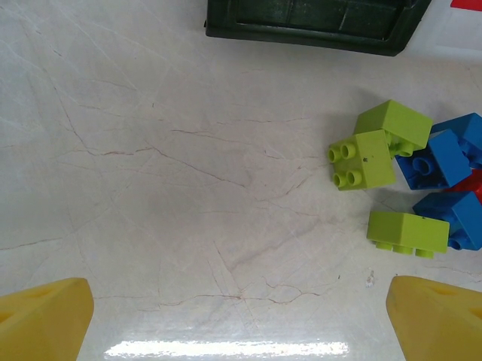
(1) If a pan meant to centre the lime green lego near (407, 128) went the wrong way, which edge of the view would the lime green lego near (407, 128) drift toward, left or right?
Solution: right
(2) In the camera's view, shifting the gripper which way, left or right, would narrow the sideways gap to the lime green lego near (407, 128)?
Solution: right
